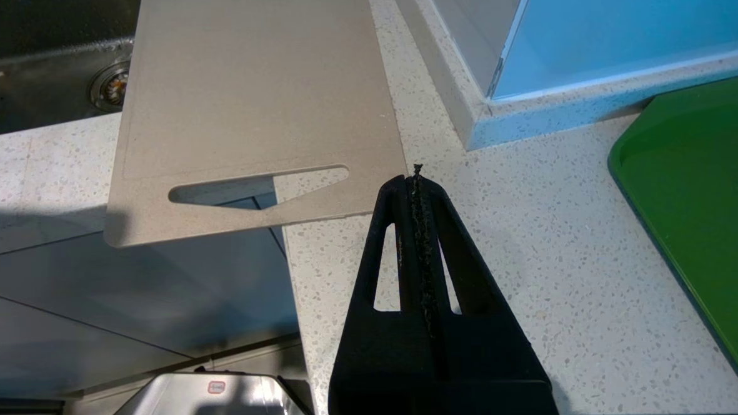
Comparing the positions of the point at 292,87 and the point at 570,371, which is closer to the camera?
the point at 570,371

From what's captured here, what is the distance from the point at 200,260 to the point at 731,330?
0.493m

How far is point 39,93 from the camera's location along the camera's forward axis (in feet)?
2.234

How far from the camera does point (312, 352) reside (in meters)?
0.272

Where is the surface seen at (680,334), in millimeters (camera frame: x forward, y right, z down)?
(272, 212, 86)

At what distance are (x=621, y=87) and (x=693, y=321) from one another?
189 millimetres

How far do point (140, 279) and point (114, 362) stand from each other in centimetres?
44.9

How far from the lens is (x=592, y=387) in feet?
0.839

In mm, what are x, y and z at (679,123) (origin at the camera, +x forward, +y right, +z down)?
(342, 267, -72)

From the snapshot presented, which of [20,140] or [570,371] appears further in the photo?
[20,140]

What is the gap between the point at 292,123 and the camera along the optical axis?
1.169 feet

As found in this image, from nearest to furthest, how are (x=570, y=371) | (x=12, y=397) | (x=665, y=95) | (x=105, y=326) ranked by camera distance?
(x=570, y=371) → (x=665, y=95) → (x=105, y=326) → (x=12, y=397)

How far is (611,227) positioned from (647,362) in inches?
3.89

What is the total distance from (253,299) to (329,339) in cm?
43.4

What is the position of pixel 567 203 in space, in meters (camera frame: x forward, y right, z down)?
(0.320, 0.157, -0.003)

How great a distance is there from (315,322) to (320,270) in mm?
38

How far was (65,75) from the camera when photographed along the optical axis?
70.0 centimetres

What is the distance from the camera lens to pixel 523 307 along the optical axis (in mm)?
282

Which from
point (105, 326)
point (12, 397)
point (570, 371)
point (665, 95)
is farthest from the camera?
point (12, 397)

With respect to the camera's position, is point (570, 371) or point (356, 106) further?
point (356, 106)

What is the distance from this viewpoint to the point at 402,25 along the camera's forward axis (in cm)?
40.9

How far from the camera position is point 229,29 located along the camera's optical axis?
1.341 ft

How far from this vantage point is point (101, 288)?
488 mm
